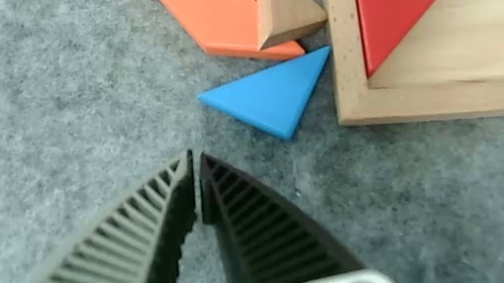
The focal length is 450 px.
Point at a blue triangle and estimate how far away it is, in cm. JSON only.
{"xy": [270, 94], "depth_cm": 14.8}
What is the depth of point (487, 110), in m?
0.141
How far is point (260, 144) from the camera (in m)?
0.153
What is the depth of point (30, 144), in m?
0.161
